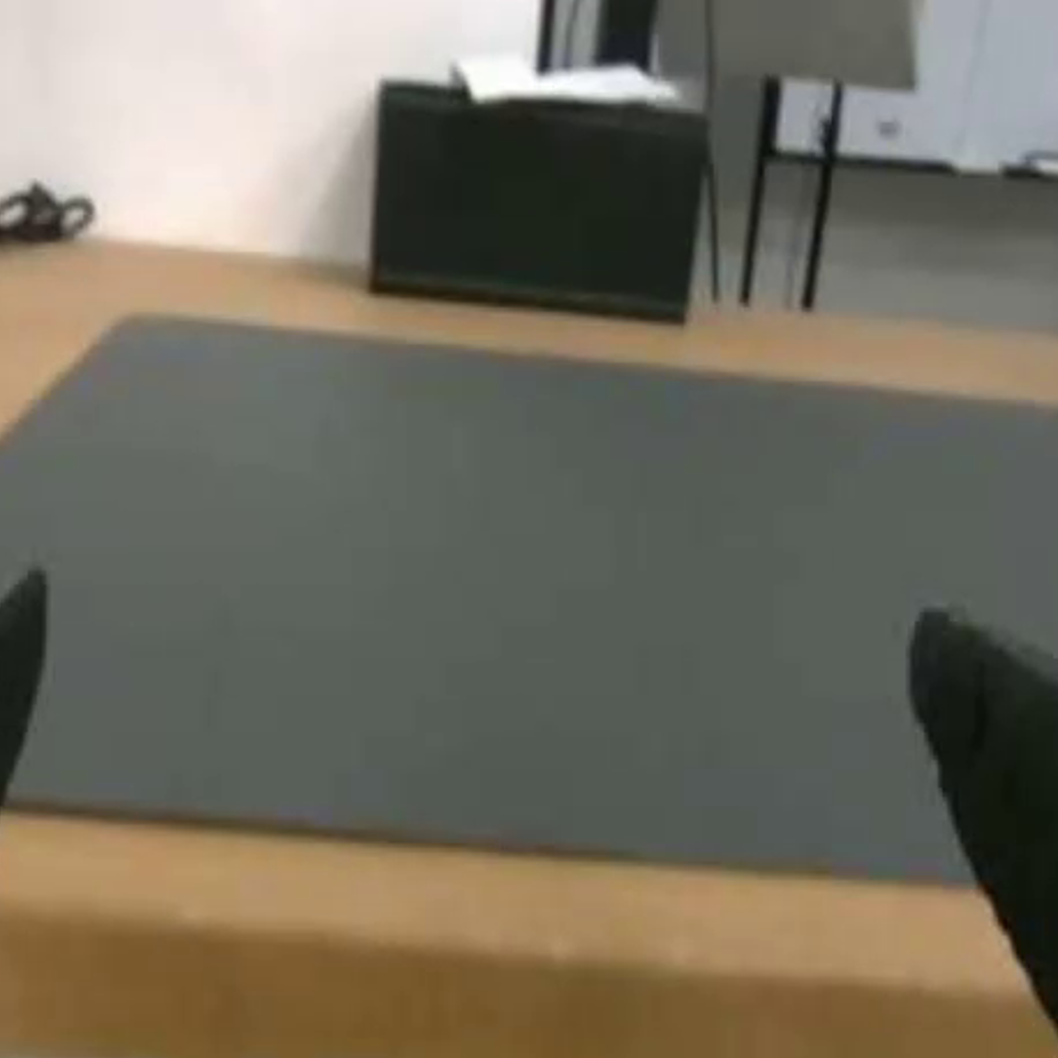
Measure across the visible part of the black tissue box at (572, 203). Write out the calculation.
Real span ~ 19.0 cm
Edge pixels: (378, 185), (695, 216)
Span in pixels = sqrt((695 - 378)**2 + (216 - 185)**2) = 319 px
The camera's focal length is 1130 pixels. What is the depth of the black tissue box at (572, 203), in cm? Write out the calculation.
Depth = focal length * real span / span in pixels = 1130 * 19.0 / 319 = 67.3 cm
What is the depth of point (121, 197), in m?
0.780
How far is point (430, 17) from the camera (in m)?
0.755
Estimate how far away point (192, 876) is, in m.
0.191
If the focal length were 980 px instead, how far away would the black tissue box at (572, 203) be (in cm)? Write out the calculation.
Depth = focal length * real span / span in pixels = 980 * 19.0 / 319 = 58.4 cm
